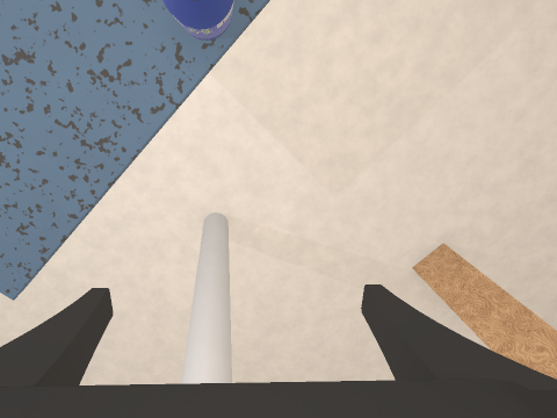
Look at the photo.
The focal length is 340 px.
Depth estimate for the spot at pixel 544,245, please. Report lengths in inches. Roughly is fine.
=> I'd estimate 58 inches.
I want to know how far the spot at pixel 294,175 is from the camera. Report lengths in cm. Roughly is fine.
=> 119 centimeters, roughly.
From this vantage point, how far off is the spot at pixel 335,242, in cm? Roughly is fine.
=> It's 132 centimeters away.
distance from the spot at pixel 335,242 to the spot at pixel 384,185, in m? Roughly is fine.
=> Looks like 0.27 meters.
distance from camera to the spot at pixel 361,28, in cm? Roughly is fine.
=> I'd estimate 105 centimeters.
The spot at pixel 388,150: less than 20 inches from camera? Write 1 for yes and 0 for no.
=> 0
